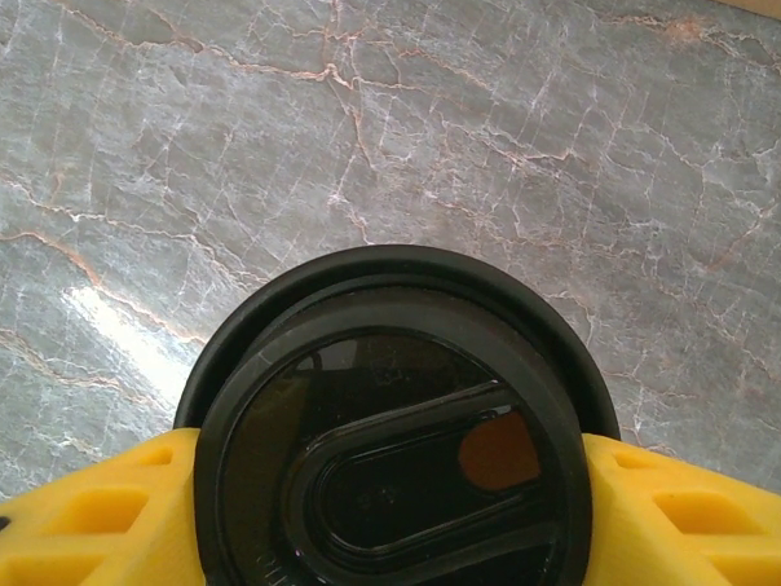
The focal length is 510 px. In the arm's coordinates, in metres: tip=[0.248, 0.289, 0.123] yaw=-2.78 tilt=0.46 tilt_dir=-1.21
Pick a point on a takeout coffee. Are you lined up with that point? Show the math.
Takeout coffee: at (393, 457)
Where the gripper would land: (400, 461)
Error right in the picture ≈ -0.001 m
Error up in the picture ≈ 0.004 m
Picture right, in the arm's axes = (cos(yaw), sin(yaw)) = (cos(-2.78), sin(-2.78)) = (-0.935, -0.354)
Picture up, in the arm's axes = (-sin(yaw), cos(yaw)) = (0.354, -0.935)
Move = error right × picture right + error up × picture up = -0.001 × (-0.935, -0.354) + 0.004 × (0.354, -0.935) = (0.002, -0.003) m
Goal = tip + move = (0.248, 0.289) + (0.002, -0.003) = (0.250, 0.286) m
Distance to move = √(0.002² + (-0.003)²) = 0.004 m
Lined up (within 0.02 m)? 0.004 < 0.02, so yes
